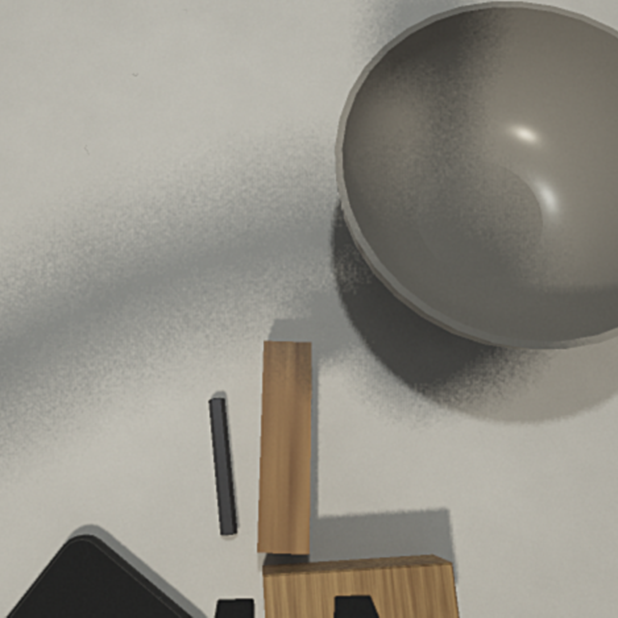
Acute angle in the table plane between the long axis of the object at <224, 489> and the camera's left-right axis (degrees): 83
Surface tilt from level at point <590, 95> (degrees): 61
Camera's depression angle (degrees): 75
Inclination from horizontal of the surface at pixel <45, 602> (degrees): 0
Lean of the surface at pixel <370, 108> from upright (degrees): 21
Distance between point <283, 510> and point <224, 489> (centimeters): 3
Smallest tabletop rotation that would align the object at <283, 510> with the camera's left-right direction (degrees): 89
